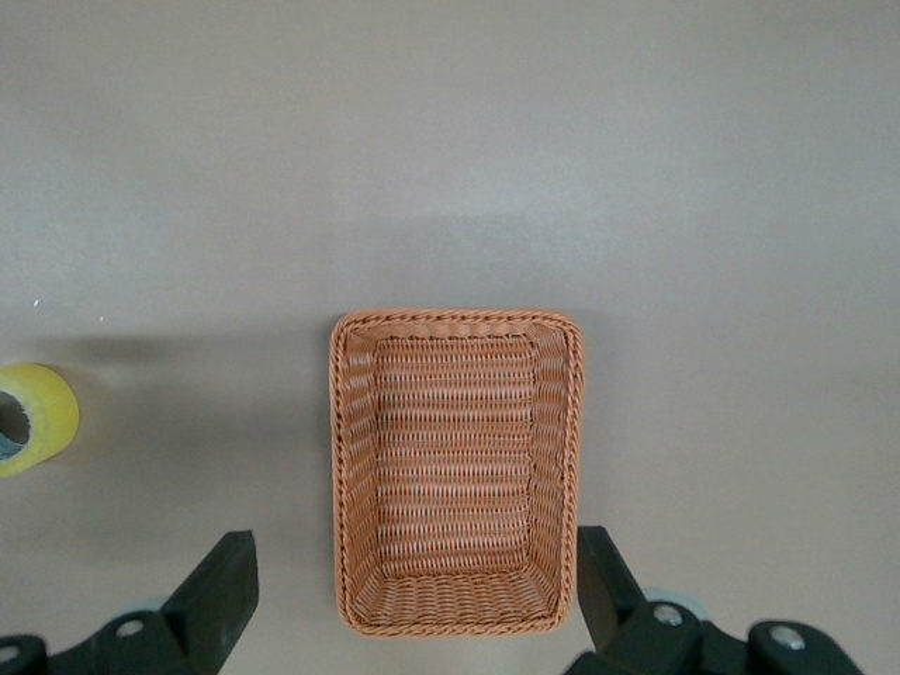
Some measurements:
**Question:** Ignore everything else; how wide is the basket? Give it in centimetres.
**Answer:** 24.0 centimeters

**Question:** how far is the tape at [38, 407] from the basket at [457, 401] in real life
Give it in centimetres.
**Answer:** 41.4 centimeters

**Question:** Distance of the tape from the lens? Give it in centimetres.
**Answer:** 52.8 centimeters

